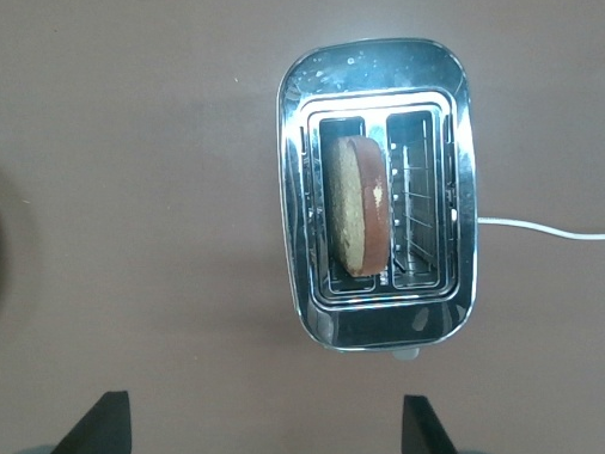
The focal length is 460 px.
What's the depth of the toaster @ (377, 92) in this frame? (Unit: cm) 35.6 cm
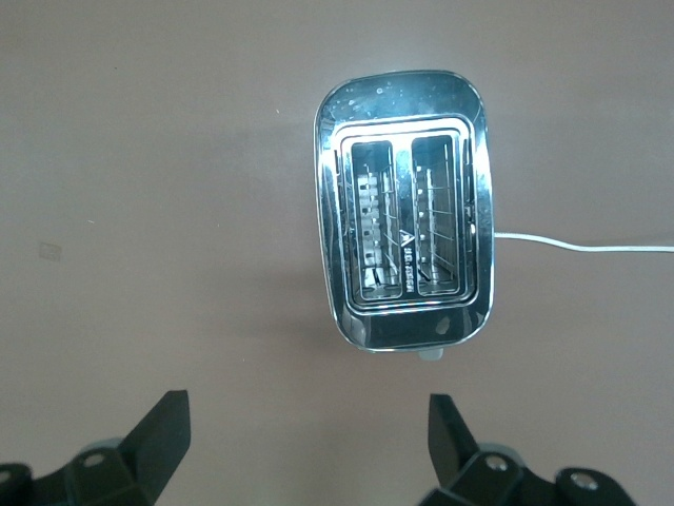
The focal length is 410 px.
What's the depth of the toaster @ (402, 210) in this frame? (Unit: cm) 36.4 cm
